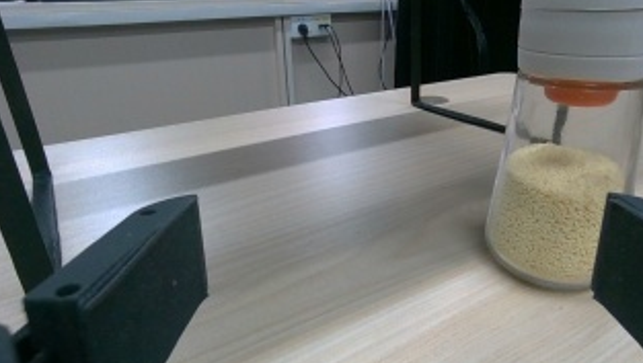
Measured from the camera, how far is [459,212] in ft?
0.802

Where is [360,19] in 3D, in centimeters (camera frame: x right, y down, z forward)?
(14.7, -59.8, 163.7)

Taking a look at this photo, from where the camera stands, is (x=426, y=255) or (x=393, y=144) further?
(x=393, y=144)

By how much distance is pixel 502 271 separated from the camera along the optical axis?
0.629 ft

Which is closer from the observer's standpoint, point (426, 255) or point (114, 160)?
point (426, 255)

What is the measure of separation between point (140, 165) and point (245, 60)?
1211 mm

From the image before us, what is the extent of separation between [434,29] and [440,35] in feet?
0.113

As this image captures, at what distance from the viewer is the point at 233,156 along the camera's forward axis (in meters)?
0.355

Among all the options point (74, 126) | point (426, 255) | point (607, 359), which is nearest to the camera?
point (607, 359)

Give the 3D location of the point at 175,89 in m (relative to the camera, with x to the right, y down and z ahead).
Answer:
(-0.449, -0.288, 1.435)

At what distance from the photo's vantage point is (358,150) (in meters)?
0.350

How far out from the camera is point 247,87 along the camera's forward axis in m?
1.539

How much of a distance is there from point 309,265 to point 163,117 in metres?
1.363

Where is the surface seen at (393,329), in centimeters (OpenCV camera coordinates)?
(2.7, 5.5, 16.5)

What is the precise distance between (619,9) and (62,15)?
1.367 m

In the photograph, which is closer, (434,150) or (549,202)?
(549,202)

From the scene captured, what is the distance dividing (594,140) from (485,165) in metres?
0.148

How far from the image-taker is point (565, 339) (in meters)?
0.154

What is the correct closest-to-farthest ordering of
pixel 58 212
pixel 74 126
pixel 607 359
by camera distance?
pixel 607 359 → pixel 58 212 → pixel 74 126

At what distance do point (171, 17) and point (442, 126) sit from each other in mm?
1126

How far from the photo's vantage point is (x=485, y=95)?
50.8 cm

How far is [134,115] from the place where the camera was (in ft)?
4.623

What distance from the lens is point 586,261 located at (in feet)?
0.564
